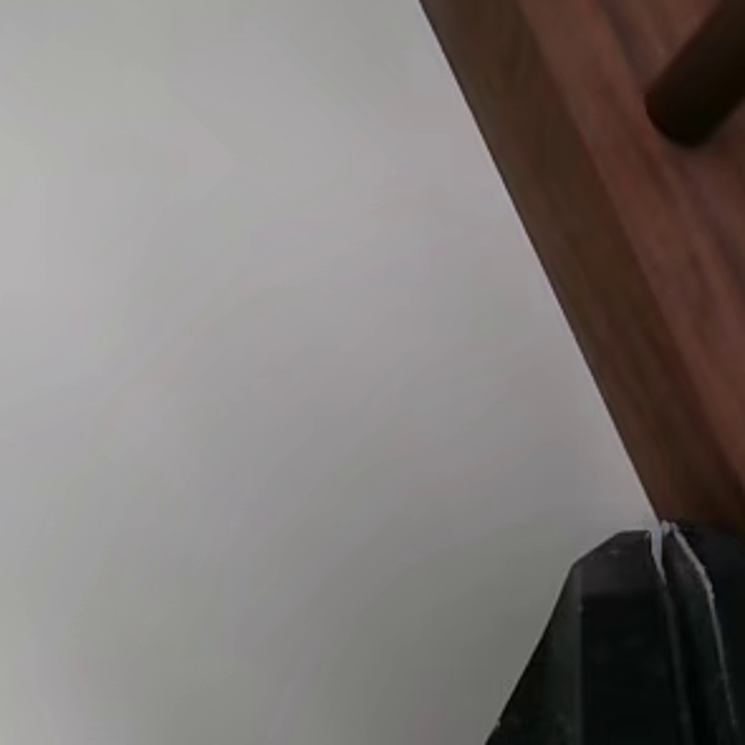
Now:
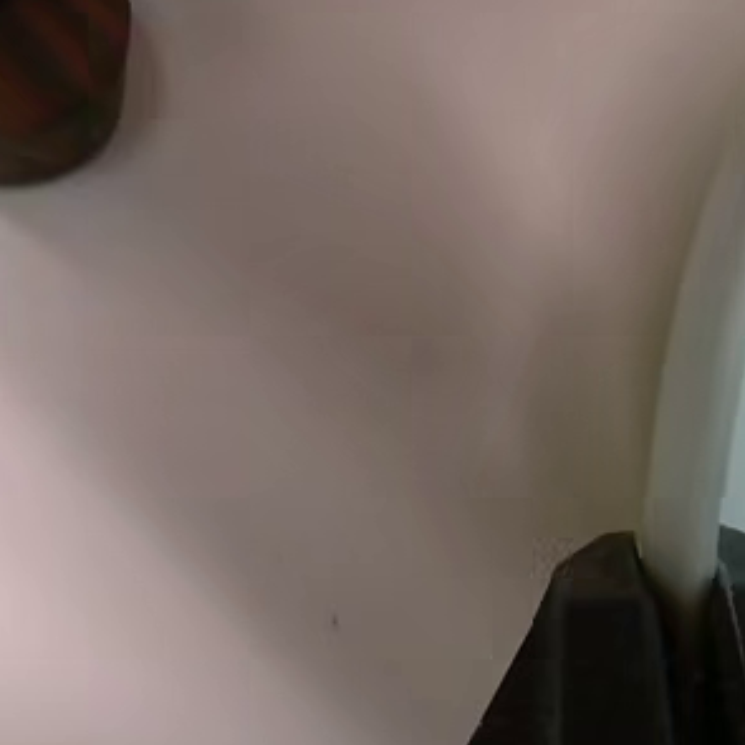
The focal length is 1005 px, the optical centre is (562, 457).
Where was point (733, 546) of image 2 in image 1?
on the gripper
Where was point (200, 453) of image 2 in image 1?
out of view
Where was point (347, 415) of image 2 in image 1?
out of view
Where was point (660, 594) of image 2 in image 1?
on the gripper
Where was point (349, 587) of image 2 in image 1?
out of view
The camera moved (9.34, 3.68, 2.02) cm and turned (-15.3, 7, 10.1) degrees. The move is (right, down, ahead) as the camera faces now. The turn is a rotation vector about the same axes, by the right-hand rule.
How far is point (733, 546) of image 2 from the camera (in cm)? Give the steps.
In image 1: it moves with the camera, so can't triangulate
Estimated depth ~ 8.2 cm
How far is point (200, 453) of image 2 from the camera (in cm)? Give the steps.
In image 1: out of view, so can't triangulate
Estimated depth ~ 12.0 cm
